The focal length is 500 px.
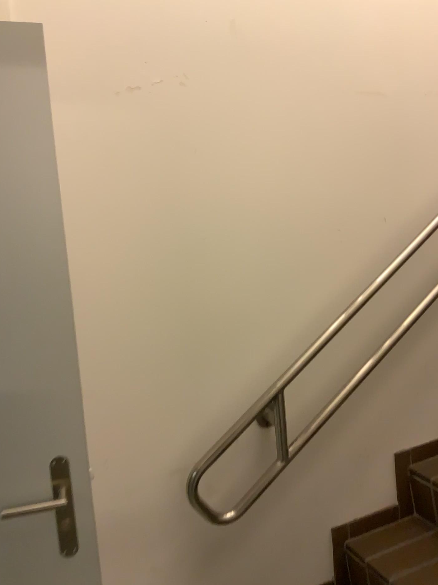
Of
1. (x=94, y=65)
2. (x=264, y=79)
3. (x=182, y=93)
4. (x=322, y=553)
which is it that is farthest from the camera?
(x=322, y=553)

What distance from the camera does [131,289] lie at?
1.31 metres

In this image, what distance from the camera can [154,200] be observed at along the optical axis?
1312 millimetres

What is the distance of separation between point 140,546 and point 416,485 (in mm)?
926

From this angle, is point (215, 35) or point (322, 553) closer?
point (215, 35)

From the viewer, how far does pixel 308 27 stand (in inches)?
57.4

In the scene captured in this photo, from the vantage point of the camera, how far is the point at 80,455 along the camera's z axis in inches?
44.1

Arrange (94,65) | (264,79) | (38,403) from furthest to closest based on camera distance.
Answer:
(264,79)
(94,65)
(38,403)

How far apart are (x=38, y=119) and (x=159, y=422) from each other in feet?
2.67

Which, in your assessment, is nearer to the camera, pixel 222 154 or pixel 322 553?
pixel 222 154

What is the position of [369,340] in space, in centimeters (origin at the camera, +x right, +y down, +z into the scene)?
(49, 16, 164)

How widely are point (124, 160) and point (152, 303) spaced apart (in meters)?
0.37

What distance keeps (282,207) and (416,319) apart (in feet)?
2.02

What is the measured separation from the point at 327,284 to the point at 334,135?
46cm

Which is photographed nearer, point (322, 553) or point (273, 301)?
point (273, 301)

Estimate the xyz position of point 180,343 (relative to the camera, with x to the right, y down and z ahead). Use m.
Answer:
(-0.11, 0.14, 1.37)

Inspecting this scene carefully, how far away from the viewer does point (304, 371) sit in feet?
5.00

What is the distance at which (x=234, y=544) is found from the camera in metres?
1.48

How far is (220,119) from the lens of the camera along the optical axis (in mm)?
1368

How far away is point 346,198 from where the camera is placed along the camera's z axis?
1.55m

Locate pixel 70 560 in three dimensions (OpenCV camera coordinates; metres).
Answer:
(-0.33, 0.60, 1.12)

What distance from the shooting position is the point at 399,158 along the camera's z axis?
1.62 meters

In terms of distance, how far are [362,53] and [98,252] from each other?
3.34 ft
